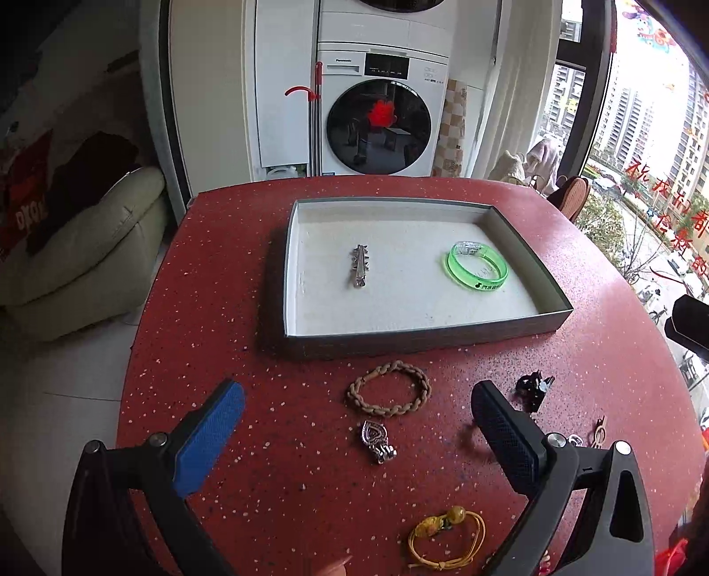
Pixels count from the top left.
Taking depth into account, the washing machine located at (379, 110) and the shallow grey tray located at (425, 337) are 119 centimetres apart.
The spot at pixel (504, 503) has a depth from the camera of 14 centimetres.
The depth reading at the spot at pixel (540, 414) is 19 centimetres.
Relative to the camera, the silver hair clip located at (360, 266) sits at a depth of 28 centimetres.
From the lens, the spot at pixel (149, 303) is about 25 centimetres away.
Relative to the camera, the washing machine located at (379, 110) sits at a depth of 100 centimetres.
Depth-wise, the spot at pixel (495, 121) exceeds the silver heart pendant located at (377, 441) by 79 centimetres.
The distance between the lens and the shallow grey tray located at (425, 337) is 21 centimetres.
